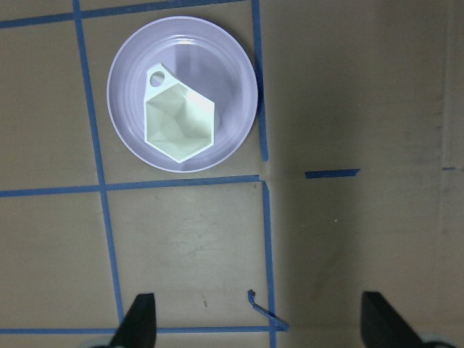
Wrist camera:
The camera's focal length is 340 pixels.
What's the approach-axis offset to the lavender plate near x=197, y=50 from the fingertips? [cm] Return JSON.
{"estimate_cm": 30.2}
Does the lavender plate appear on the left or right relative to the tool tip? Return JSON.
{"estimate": "left"}
